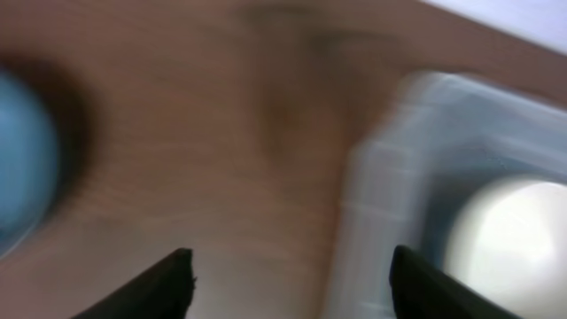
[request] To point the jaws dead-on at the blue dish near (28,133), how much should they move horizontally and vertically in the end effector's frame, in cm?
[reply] left by 24.7 centimetres, then down by 2.5 centimetres
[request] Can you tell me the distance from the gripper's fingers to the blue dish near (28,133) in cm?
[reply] 31.0 centimetres
